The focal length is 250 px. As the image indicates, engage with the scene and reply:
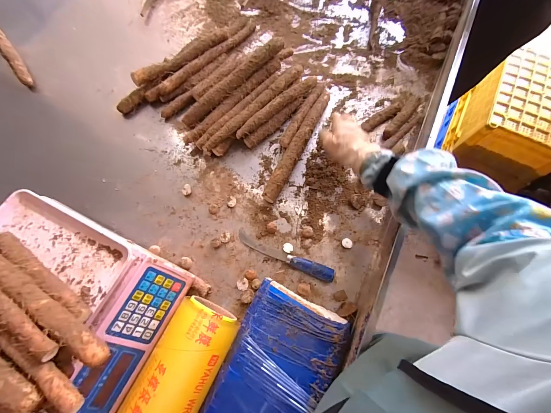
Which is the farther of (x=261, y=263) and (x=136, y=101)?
(x=136, y=101)

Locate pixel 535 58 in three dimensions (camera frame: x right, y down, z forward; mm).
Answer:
(1370, -780, 1317)

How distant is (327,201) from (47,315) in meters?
0.476

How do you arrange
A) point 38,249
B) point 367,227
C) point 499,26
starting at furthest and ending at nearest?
point 499,26 → point 367,227 → point 38,249

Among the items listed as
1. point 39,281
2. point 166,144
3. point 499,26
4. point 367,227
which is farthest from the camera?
point 499,26

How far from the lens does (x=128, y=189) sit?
1.802 ft

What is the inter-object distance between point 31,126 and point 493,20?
167.4cm

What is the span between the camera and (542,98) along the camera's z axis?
1.209m

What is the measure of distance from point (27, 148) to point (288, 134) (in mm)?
1116

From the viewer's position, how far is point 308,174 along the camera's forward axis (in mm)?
563

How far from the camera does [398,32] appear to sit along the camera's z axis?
73.1 centimetres

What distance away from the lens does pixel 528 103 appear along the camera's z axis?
1191 mm

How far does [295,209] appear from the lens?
534mm

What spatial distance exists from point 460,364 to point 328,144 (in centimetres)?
37.5

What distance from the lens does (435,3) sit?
762 millimetres

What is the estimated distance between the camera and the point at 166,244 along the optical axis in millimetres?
511

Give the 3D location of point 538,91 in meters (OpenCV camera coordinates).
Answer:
(1.287, -0.564, 1.226)

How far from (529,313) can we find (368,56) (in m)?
0.735

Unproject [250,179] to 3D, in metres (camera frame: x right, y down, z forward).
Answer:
(-0.055, -0.061, 0.559)

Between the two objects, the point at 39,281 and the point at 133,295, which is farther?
the point at 133,295

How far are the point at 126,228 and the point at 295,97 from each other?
1.566 ft

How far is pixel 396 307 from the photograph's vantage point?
3.838 feet
